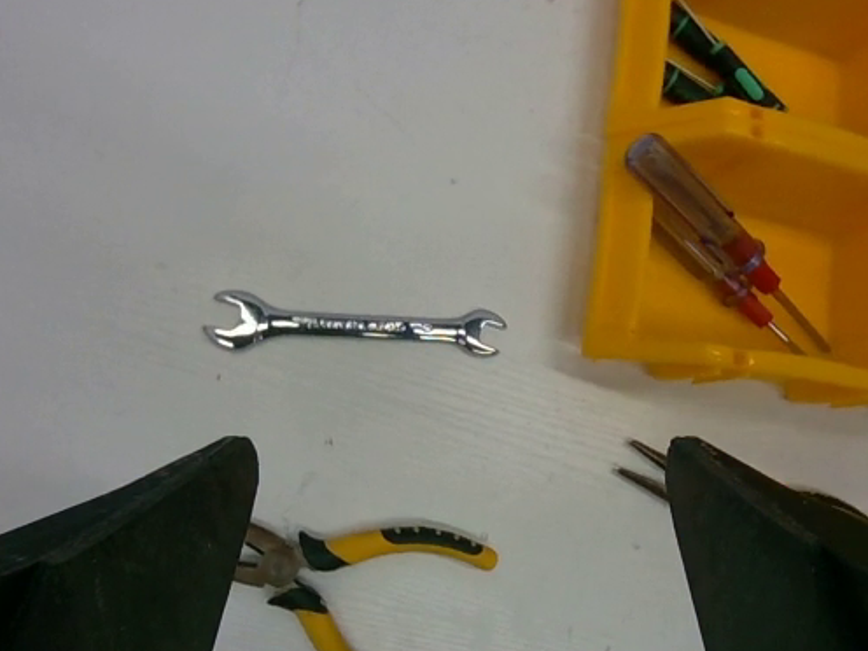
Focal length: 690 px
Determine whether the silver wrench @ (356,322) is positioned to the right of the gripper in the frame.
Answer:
no
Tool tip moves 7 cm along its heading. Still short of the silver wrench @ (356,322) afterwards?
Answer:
yes
